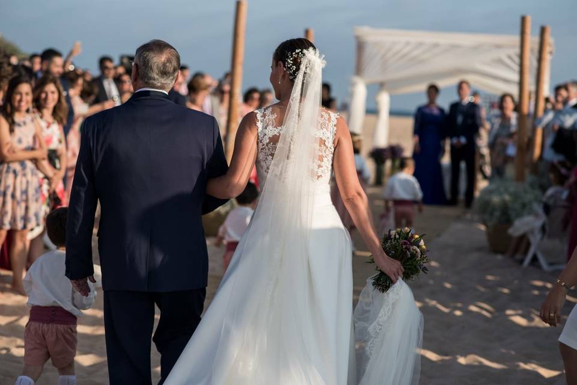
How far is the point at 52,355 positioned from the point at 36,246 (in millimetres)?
3062

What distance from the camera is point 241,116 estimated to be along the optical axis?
12.1 m

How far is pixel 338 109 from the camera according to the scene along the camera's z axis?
19.5 m

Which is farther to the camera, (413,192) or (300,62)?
(413,192)

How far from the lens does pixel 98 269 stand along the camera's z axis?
16.6ft

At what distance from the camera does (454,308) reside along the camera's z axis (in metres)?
7.44

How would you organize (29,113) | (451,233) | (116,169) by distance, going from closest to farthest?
(116,169)
(29,113)
(451,233)

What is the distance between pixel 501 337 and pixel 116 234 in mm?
4018

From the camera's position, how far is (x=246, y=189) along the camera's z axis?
6602 millimetres

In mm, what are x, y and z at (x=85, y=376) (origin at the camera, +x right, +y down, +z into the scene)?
(-1318, 1193, 5055)

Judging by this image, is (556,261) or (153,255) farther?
(556,261)

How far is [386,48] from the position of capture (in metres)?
19.1

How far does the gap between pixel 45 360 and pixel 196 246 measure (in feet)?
4.39

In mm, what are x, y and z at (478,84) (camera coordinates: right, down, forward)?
(4965, -2825, 20375)

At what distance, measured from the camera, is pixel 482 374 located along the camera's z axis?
5.48 meters

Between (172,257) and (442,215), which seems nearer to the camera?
(172,257)

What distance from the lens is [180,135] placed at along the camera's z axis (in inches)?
143

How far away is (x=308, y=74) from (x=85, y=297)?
1638 millimetres

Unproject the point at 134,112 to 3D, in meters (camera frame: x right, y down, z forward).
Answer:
(-0.72, -0.37, 3.62)

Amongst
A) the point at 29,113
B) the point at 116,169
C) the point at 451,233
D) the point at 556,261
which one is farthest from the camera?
the point at 451,233

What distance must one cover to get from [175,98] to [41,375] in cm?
414

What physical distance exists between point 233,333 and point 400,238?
108 cm

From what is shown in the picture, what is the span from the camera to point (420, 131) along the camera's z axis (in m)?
15.4
